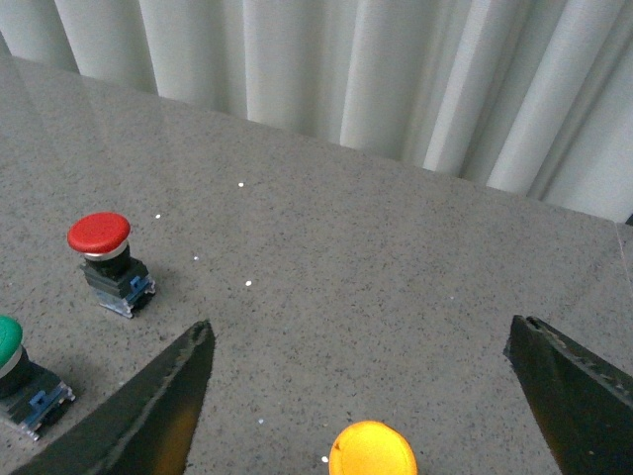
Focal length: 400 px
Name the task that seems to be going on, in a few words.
Pressing or picking up push buttons

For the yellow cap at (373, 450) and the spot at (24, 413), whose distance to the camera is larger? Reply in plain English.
The spot at (24, 413) is more distant.

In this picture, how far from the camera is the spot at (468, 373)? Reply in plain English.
294 mm or so.

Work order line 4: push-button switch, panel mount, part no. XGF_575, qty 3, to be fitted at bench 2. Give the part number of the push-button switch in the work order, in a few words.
XGF_575

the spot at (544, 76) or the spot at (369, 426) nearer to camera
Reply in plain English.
The nearer one is the spot at (369, 426).

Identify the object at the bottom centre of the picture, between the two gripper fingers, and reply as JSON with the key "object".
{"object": "round yellow-orange push button or cap"}

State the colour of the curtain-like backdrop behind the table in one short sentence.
The backdrop is light grey.

